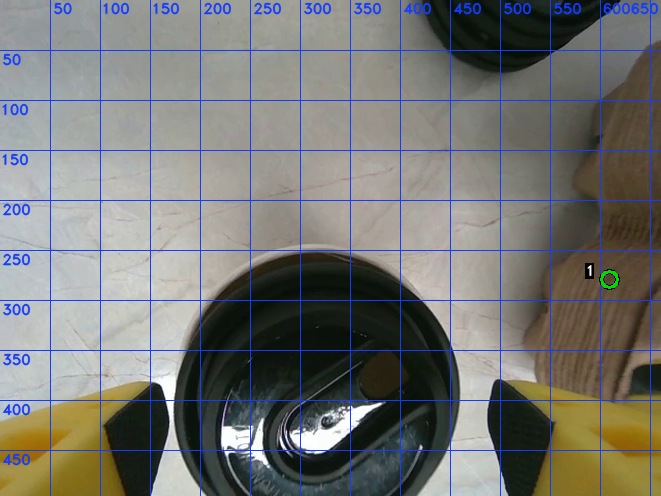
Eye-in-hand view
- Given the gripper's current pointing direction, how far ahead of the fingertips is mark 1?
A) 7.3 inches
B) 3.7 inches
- B)
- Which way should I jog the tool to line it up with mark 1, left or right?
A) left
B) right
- B)
